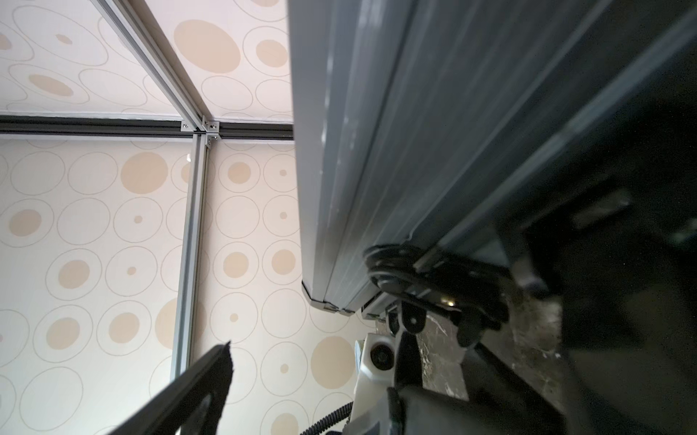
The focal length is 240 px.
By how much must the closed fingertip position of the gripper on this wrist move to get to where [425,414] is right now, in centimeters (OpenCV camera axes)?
(3.1, 2.3, 0.1)

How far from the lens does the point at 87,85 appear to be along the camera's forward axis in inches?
19.59

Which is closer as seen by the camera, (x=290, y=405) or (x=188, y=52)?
(x=188, y=52)

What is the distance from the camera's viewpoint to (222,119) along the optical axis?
2.066 ft

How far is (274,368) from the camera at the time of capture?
553 mm

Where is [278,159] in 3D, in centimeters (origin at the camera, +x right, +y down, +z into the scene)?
(-18.6, -14.6, 66.8)

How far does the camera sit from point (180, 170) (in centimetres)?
61.9

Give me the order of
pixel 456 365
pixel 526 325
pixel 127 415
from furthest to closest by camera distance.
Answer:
pixel 127 415 > pixel 456 365 > pixel 526 325

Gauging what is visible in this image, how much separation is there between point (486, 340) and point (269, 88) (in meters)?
0.579

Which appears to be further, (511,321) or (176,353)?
(176,353)

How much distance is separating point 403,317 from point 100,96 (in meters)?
0.754

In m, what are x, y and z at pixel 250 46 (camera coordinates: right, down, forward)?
(-0.177, -0.291, 0.449)

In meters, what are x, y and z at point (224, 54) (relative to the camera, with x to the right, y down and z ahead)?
(-0.231, -0.284, 0.459)

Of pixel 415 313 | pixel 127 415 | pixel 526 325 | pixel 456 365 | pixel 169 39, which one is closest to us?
pixel 415 313

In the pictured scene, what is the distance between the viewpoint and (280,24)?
41.4cm

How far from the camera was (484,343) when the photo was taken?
0.678 feet

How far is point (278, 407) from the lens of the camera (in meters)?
0.538

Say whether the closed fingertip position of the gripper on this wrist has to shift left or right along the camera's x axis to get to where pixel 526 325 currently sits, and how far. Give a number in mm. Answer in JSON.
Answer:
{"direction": "right", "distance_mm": 122}

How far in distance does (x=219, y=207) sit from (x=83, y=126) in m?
0.362

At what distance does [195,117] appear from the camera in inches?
22.46

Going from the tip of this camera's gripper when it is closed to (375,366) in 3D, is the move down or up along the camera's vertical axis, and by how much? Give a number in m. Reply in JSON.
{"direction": "down", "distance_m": 0.066}

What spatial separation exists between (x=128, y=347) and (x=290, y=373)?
1.139ft

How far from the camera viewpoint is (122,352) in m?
0.514

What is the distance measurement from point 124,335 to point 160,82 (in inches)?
19.50

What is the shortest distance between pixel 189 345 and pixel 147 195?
349 mm

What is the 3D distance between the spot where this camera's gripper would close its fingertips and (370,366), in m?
0.127

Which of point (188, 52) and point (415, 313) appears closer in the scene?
point (415, 313)
